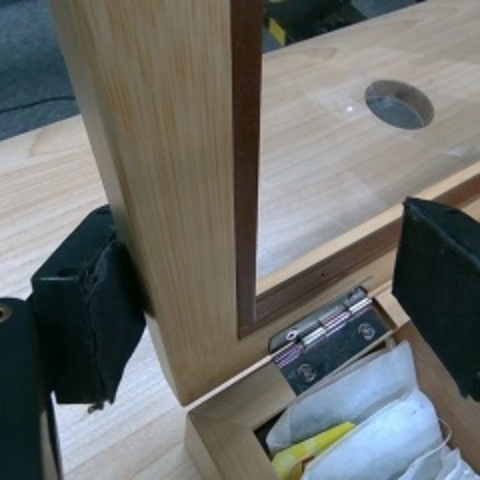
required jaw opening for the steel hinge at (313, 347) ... 0.7 inches
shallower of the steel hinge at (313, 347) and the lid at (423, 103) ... the steel hinge
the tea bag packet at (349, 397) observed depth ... 5.6 inches
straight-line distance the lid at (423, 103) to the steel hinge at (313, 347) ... 9.8 inches
